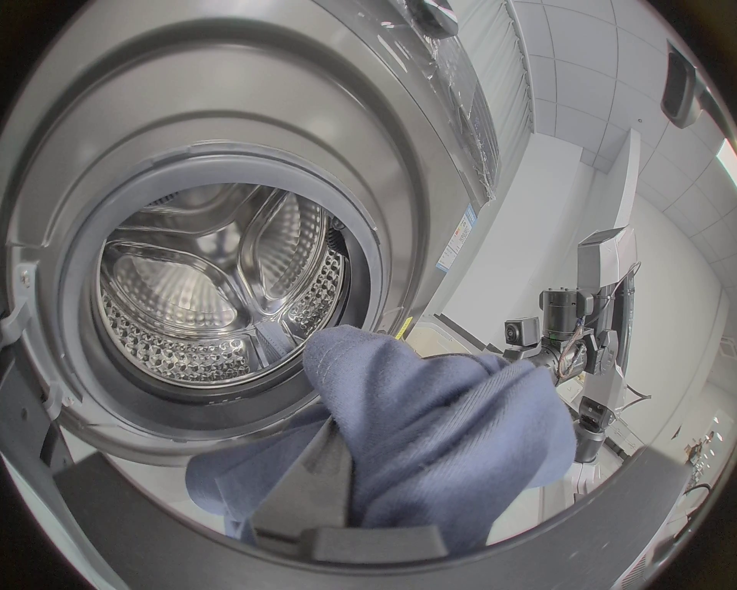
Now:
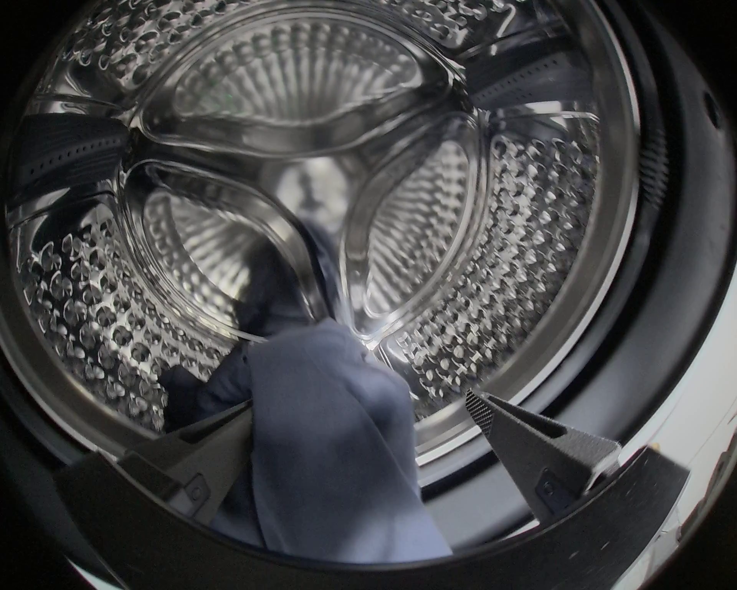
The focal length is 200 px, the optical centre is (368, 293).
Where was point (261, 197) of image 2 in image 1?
[188, 252]
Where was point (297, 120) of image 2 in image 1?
[198, 208]
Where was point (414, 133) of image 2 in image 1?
[267, 197]
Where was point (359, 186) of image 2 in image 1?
[241, 235]
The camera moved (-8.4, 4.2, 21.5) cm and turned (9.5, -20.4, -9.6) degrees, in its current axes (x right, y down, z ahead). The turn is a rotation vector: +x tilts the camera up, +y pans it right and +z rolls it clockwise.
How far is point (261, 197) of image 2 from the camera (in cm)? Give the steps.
In image 1: (188, 252)
Lens distortion: too large to triangulate
Estimated depth: about 19.5 cm
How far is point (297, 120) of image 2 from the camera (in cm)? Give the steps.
In image 1: (198, 208)
Lens distortion: too large to triangulate
Estimated depth: about 15.4 cm
